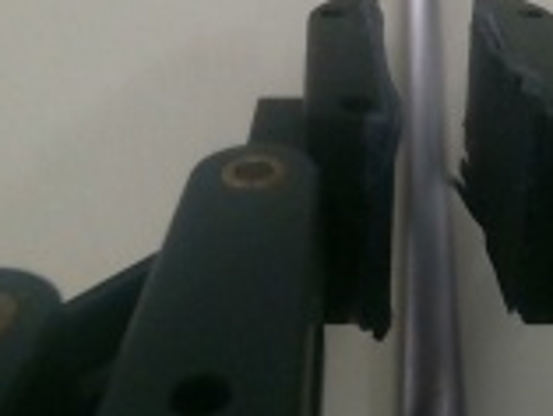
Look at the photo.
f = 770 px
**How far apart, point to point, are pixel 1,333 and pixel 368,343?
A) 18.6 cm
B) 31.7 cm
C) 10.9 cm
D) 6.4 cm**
D

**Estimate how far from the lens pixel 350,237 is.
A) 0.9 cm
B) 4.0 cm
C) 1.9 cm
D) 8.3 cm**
D

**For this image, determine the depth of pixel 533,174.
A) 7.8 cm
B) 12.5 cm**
A

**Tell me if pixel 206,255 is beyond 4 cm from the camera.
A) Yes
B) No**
A

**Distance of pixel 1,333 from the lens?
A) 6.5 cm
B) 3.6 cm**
A

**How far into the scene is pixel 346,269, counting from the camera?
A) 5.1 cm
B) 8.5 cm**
B

